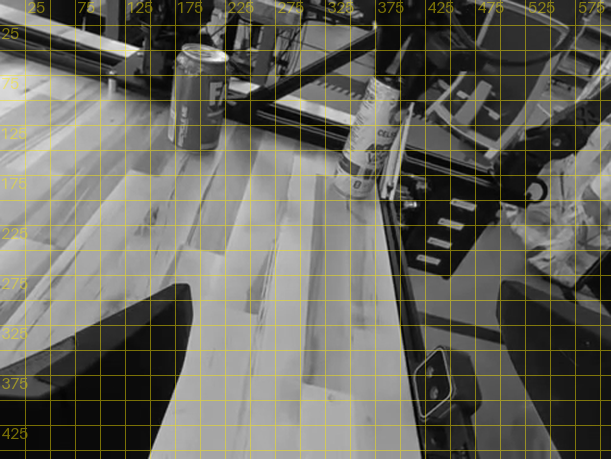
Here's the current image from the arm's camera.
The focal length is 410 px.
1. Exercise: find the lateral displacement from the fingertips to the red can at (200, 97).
13.9 cm to the left
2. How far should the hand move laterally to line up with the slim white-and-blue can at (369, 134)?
6.7 cm to the right
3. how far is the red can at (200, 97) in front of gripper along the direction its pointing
About 41.9 cm
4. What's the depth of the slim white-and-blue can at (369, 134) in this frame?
About 51.9 cm
